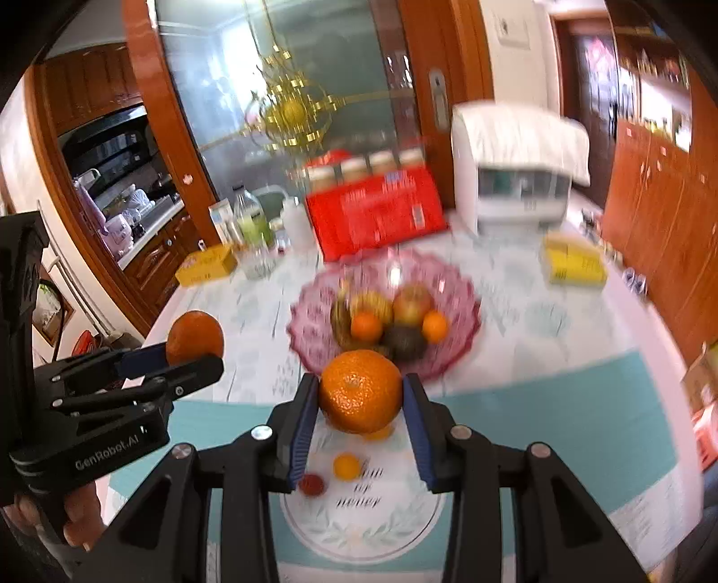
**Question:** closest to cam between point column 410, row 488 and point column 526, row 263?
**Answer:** point column 410, row 488

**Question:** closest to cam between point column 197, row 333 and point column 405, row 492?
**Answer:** point column 197, row 333

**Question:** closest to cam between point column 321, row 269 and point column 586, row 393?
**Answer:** point column 586, row 393

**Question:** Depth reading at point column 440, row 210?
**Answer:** 56.9 centimeters

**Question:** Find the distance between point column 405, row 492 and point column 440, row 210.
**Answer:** 54.7 centimeters

